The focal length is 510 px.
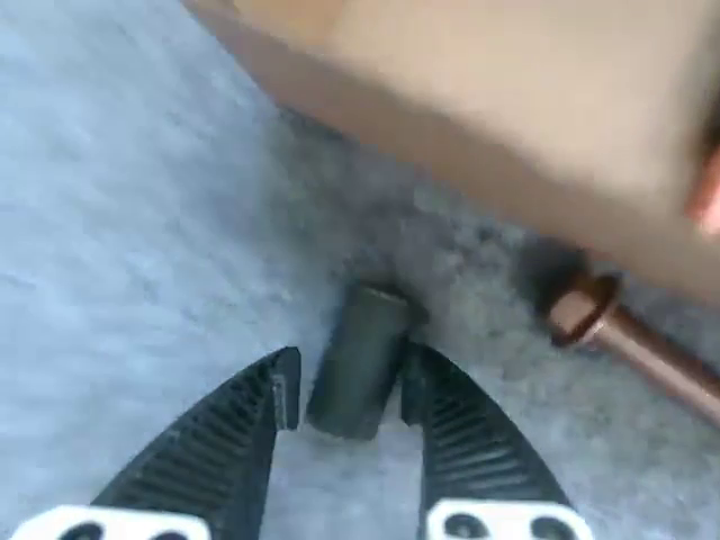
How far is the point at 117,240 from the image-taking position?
0.148 m

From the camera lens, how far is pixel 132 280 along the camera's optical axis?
0.147 m

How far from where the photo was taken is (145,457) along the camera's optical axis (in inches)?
3.38

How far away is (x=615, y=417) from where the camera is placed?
0.121 metres

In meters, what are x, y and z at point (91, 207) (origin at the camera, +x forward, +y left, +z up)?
(0.150, 0.082, 0.019)

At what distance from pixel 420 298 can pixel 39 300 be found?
113 mm

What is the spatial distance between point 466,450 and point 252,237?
82mm

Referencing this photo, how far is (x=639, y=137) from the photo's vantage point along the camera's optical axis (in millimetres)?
125

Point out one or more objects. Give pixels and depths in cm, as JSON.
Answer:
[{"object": "copper bolt", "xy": [612, 327], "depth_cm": 11.8}, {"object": "dark sleeve", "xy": [362, 332], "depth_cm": 12.5}]

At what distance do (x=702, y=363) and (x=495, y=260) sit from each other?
52 mm

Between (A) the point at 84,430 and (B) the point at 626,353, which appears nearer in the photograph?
(B) the point at 626,353

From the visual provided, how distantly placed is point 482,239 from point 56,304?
125 millimetres

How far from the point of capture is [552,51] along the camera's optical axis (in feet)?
0.425

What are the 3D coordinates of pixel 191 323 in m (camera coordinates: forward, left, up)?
(0.143, 0.050, -0.015)

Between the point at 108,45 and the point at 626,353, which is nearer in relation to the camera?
the point at 626,353

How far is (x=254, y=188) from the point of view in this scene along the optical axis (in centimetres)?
14.3

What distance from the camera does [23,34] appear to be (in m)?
0.161
